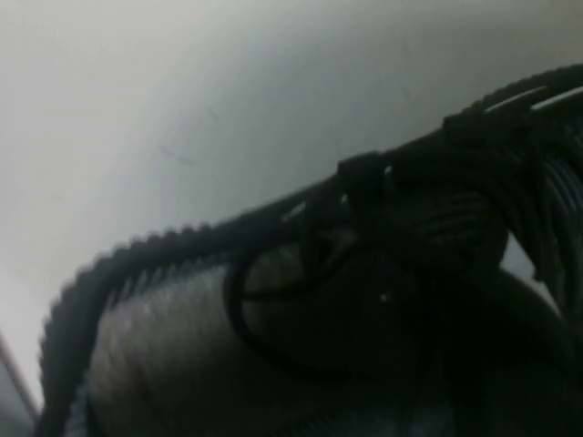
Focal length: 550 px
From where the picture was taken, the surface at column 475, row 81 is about 27.2 cm away.
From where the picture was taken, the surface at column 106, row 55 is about 28.8 cm away.
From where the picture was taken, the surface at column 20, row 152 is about 29.3 cm away.
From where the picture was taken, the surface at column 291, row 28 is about 27.9 cm away.
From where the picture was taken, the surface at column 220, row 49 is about 28.3 cm away.
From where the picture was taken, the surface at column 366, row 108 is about 27.7 cm away.
